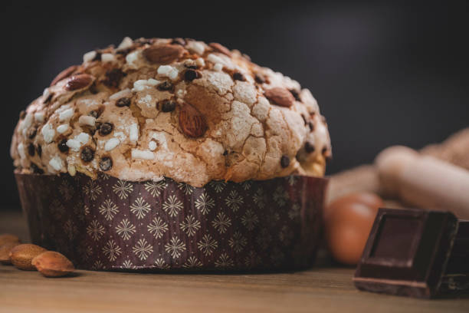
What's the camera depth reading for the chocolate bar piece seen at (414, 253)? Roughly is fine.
The chocolate bar piece seen at (414, 253) sits 32 cm from the camera.
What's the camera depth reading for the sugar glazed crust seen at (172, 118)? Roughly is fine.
The sugar glazed crust seen at (172, 118) sits 37 cm from the camera.
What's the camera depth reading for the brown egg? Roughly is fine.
The brown egg sits 45 cm from the camera.
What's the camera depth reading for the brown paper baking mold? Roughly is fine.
The brown paper baking mold sits 37 cm from the camera.
